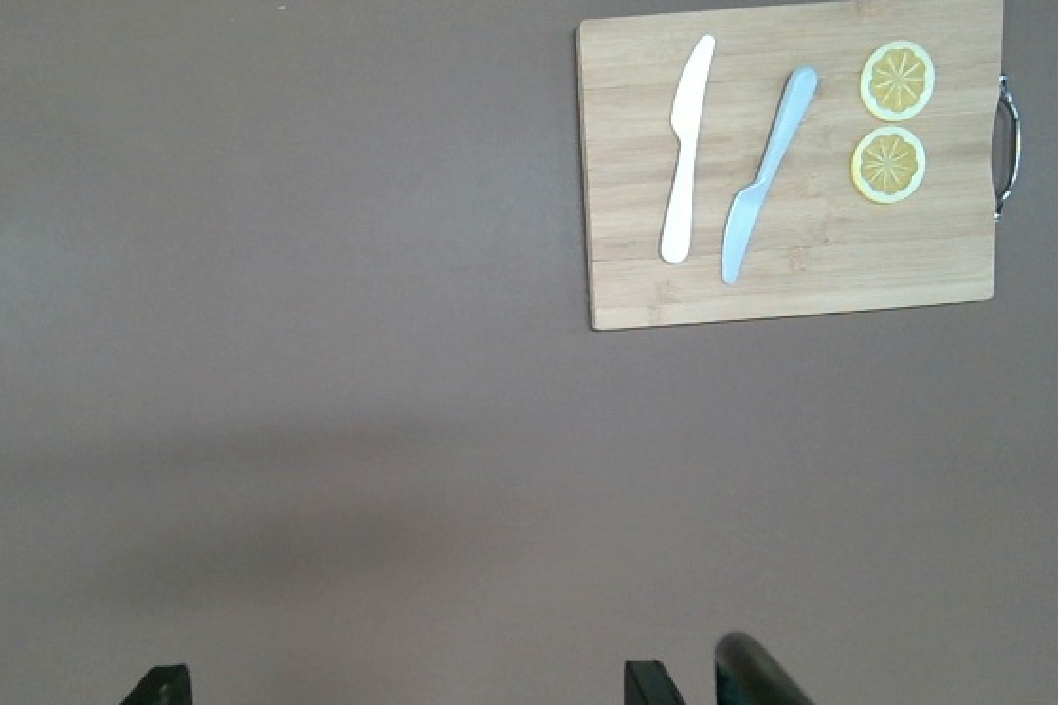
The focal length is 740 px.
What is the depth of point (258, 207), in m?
0.59
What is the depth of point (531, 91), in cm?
57.6
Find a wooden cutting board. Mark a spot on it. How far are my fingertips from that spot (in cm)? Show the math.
Where the fingertips would meet: pixel (407, 673), depth ~ 16.4 cm
Wooden cutting board: pixel (641, 271), depth ~ 58.6 cm
Ahead = object depth - fingertip depth = 58.6 - 16.4 = 42.2 cm
Right of the fingertips ~ 15.9 cm
Down from the fingertips ~ -16.8 cm
Straight-line distance = sqrt(ahead**2 + right**2 + down**2) = sqrt(42.2**2 + 15.9**2 + (-16.8)**2) = 48.1 cm
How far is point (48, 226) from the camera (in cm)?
58.6
